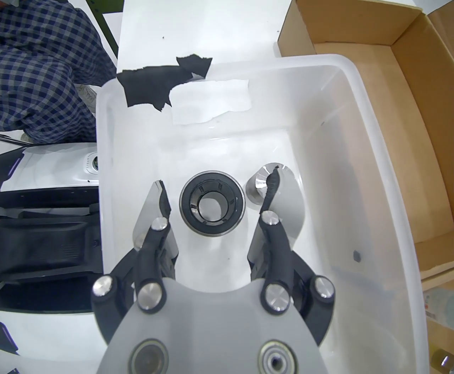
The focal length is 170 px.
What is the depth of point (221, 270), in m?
0.18
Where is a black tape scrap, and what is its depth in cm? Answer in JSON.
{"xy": [149, 85], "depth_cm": 12.4}
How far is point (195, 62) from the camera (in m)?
0.12
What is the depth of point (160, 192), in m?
0.11
